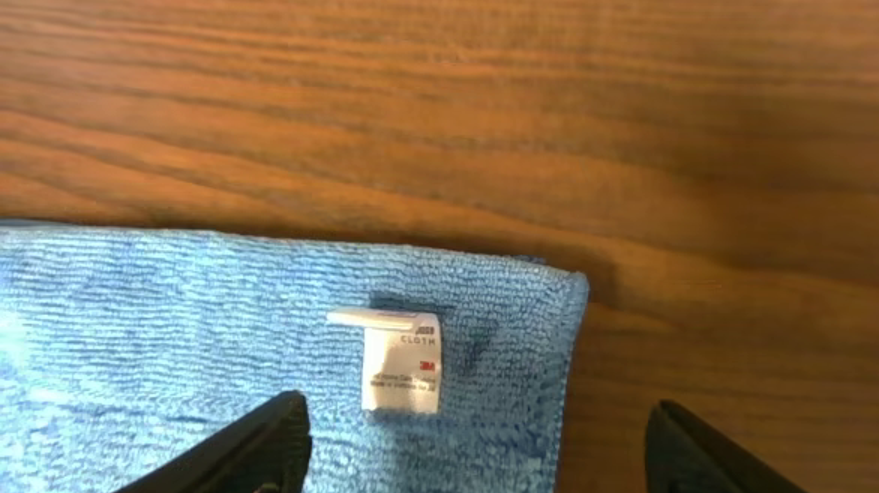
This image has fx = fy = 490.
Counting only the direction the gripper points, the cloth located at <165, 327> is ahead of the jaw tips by 4 centimeters.
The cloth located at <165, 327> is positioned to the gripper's left.
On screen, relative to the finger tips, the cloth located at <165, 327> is higher.
